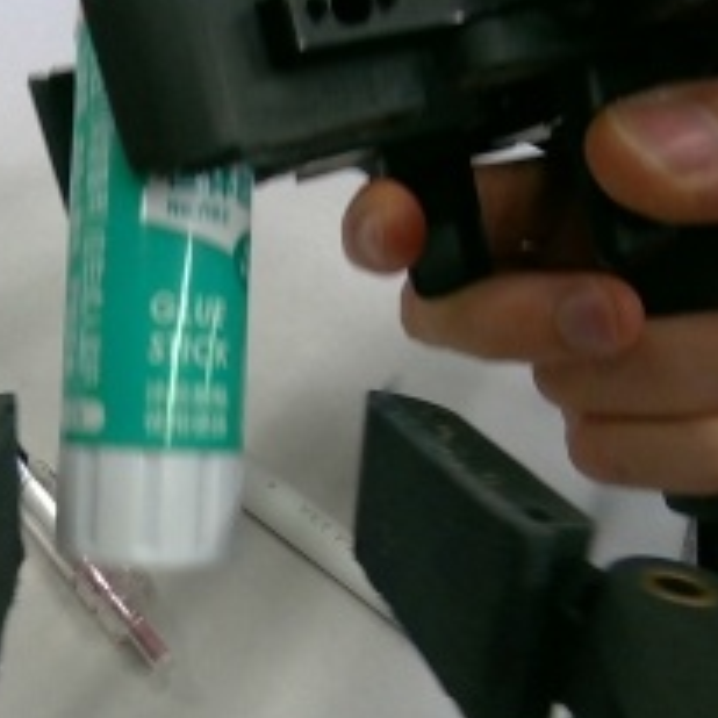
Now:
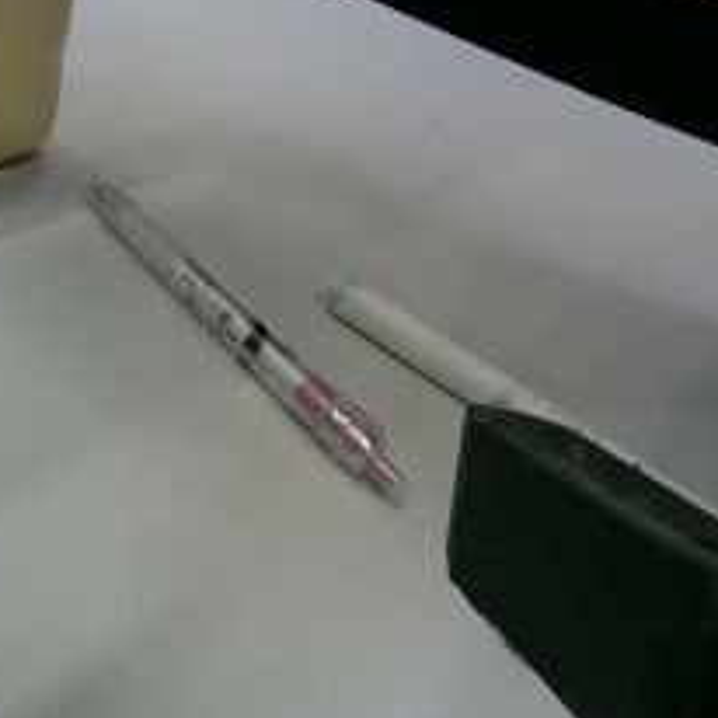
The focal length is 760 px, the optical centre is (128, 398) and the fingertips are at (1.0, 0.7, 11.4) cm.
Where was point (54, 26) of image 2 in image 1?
out of view
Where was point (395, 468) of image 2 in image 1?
[159, 640]
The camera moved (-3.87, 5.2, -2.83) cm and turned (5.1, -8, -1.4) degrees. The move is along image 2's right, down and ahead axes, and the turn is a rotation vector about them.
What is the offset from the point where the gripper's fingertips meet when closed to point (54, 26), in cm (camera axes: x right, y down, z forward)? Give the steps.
In image 1: out of view, so can't triangulate
Estimated depth ≈ 24.4 cm
Right of the camera = (x − centre x) × depth / focal length = (54 − 128) × 24.4 / 760 = -2.4 cm
Down from the camera = (y − centre y) × depth / focal length = (26 − 398) × 24.4 / 760 = -11.9 cm
Offset = (right, down, depth) − fingertips = (-2.4, -11.9, 24.4) − (1.0, 0.7, 11.4) = (-3.4, -12.6, 13.0) cm
Would the fingertips close on that exact spot? no
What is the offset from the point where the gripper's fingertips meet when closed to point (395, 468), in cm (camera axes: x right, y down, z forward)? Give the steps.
In image 1: (159, 640)
Lens distortion: small
With the camera's turn undone = (159, 640) rotated by (-5.1, 8, 1.4) degrees = (262, 723)
Parallax in y = 723 − 468 = 255 px
Pixels from centre = 723 − 398 = 325 px
Depth = (focal length × move down − pixels from centre × move ahead) / parallax = (760 × 5.2 − 325 × (-2.83)) / 255 = (3952 − (-919.75)) / 255 = 4871.75 / 255 = 19.1 cm
Right of the camera = (x − centre x) × depth / focal length = (395 − 128) × 19.1 / 760 = 6.7 cm
Down from the camera = (y − centre y) × depth / focal length = (468 − 398) × 19.1 / 760 = 1.8 cm
Offset = (right, down, depth) − fingertips = (6.7, 1.8, 19.1) − (1.0, 0.7, 11.4) = (5.7, 1.1, 7.7) cm
Would the fingertips close on that exact spot? no
